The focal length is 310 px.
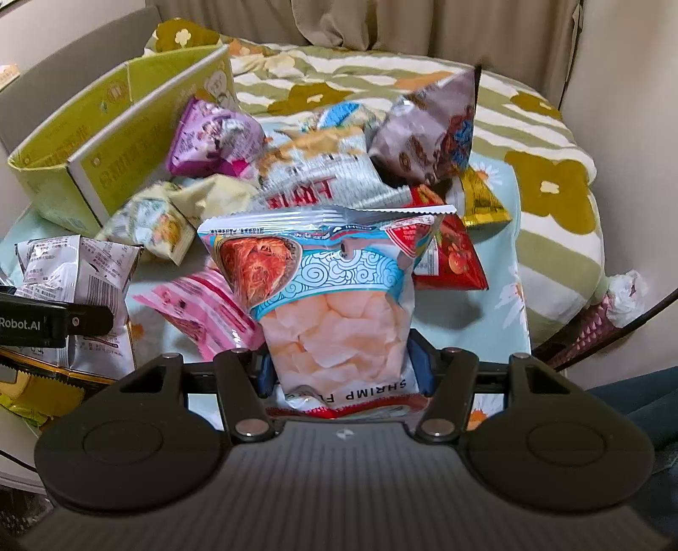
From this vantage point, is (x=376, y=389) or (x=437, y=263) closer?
(x=376, y=389)

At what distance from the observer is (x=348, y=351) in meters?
0.101

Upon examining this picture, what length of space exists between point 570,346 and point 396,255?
0.849 metres

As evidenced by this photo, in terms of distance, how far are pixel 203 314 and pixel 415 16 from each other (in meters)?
1.447

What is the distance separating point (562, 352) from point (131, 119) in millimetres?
1010

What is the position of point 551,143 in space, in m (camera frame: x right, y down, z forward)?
(0.592, -0.333, 0.709)

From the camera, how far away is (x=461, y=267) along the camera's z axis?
0.199 metres

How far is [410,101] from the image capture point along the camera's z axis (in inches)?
9.42

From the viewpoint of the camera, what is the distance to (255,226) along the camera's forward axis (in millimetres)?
117

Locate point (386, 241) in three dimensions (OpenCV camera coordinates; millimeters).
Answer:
(15, -7, 109)

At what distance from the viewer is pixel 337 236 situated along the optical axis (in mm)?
110

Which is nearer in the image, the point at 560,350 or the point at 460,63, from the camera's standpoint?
the point at 560,350

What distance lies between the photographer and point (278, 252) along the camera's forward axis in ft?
0.359

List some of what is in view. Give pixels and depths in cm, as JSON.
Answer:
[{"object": "shrimp-chip bag", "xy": [335, 297], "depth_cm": 10.3}, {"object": "brown bag", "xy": [432, 136], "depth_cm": 23.1}, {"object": "red bag", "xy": [454, 259], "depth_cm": 19.9}, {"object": "green-striped floral blanket", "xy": [551, 170], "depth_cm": 62.7}, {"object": "gold bag", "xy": [481, 204], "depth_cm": 27.6}]

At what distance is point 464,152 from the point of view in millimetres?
243

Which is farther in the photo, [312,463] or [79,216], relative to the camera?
[79,216]

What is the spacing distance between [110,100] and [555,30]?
5.159 feet

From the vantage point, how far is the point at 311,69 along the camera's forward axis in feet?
3.350
